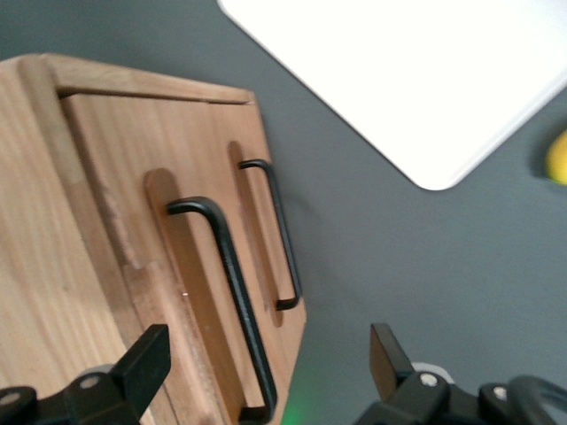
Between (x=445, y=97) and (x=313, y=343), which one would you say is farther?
(x=313, y=343)

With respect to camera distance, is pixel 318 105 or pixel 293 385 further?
pixel 293 385

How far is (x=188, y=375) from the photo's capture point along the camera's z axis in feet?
0.70

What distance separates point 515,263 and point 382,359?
1.385 feet

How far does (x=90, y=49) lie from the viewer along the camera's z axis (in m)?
0.48

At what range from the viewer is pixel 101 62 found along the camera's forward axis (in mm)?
483

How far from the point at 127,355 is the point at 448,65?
1.411 feet

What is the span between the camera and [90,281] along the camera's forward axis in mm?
161

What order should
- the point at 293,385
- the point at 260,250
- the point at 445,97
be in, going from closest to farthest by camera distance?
the point at 260,250, the point at 445,97, the point at 293,385

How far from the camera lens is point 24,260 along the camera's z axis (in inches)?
6.65

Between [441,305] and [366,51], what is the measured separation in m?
0.36

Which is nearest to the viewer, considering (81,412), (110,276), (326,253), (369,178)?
(81,412)

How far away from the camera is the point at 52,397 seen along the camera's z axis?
0.10m

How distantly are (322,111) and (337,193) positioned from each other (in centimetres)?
11.1

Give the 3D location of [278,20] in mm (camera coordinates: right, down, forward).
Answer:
(-11, -238, 419)

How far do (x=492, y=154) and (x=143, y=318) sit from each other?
420 millimetres

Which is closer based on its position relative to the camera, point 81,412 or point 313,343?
point 81,412

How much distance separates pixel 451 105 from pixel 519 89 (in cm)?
7.3

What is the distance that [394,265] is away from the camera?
0.48 metres

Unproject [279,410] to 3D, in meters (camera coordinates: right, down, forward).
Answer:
(-0.008, 0.200, 0.343)

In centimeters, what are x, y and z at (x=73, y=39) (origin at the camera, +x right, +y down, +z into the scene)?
(-30.6, -24.8, 48.2)

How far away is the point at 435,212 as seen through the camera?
44.8 centimetres

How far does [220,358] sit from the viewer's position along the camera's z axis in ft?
0.77
